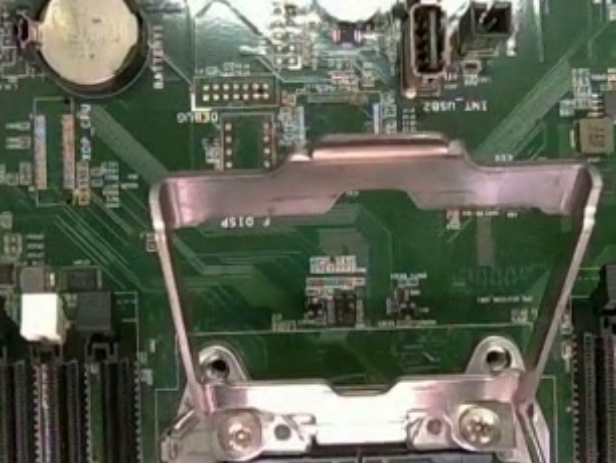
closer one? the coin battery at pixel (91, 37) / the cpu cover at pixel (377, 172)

cpu cover

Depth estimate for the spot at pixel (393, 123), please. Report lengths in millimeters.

161

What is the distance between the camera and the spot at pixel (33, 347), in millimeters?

148

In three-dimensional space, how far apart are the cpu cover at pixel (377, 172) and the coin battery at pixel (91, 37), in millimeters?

84

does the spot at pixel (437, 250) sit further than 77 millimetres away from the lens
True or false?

true

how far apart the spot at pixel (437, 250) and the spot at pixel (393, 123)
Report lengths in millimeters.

27

